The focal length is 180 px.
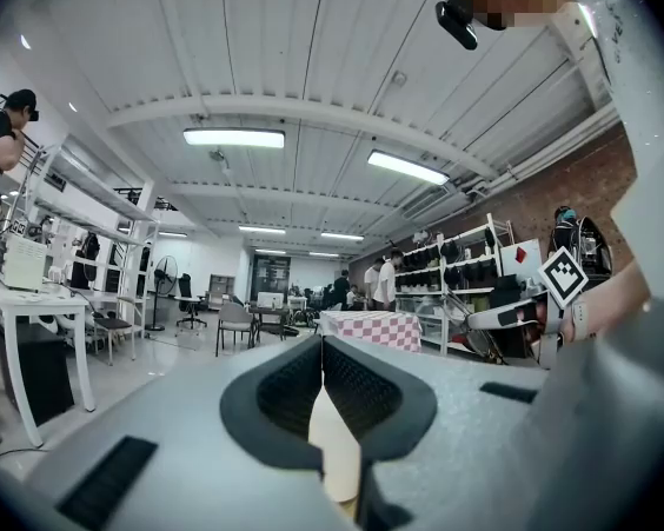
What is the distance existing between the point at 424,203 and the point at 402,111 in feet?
6.573

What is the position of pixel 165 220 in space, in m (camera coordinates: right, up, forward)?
(-4.750, 1.198, 3.753)

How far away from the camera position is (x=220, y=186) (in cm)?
291.7

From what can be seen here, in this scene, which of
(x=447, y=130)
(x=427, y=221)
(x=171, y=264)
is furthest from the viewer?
(x=427, y=221)

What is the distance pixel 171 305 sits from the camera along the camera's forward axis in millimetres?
3035

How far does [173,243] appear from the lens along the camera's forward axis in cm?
394.4

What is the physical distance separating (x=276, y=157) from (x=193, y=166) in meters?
1.570

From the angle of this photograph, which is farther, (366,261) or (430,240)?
(366,261)

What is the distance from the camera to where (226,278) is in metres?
4.308

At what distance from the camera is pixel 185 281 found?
3.198 metres

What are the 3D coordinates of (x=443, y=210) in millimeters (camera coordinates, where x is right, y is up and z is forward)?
(2266, 1078, 3198)

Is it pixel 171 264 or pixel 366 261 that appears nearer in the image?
pixel 171 264

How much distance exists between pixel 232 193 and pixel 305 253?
99.45 inches

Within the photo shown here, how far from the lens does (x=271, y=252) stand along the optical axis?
186.74 inches

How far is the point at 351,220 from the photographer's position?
4564 millimetres

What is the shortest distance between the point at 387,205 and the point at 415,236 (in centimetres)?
89.5

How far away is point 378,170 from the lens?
2.596 m

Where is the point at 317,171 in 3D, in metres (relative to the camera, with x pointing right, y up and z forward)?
(-0.229, 1.555, 2.679)

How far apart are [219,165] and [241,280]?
312.4 cm

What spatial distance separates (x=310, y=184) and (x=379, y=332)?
2.726 meters

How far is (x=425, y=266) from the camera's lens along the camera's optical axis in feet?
10.900

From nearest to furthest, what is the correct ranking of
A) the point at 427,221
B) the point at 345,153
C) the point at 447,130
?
the point at 447,130, the point at 345,153, the point at 427,221

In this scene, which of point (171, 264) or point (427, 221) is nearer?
point (171, 264)
